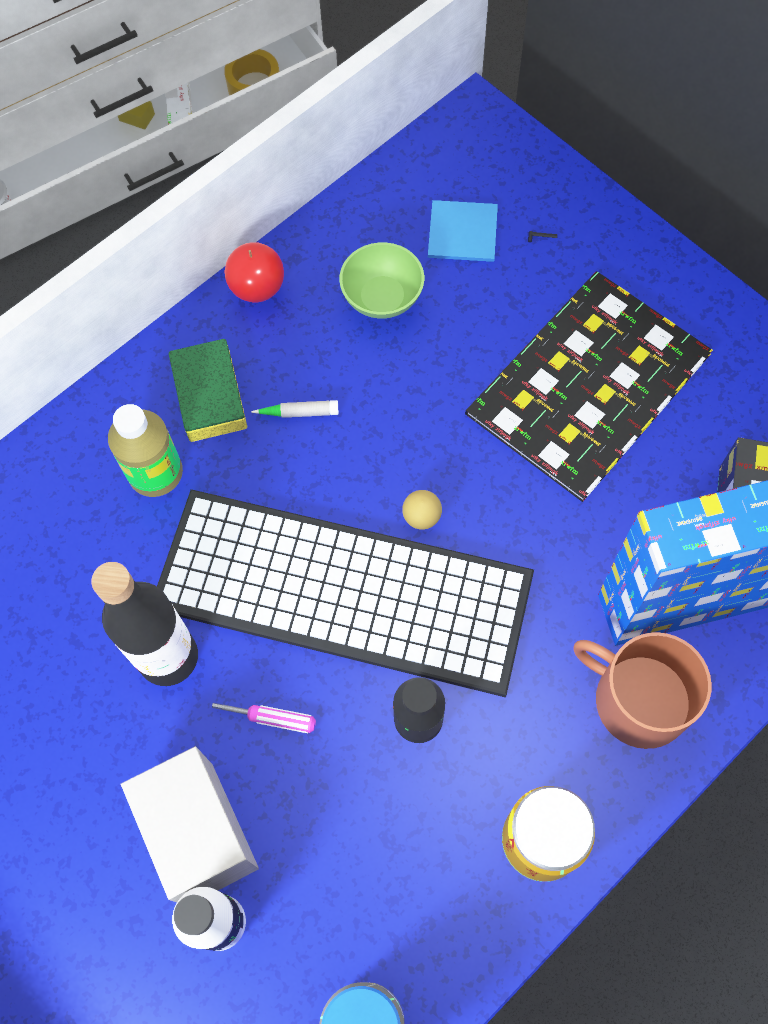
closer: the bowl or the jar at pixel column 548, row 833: jar
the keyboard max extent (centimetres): 36
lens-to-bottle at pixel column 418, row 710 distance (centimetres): 99
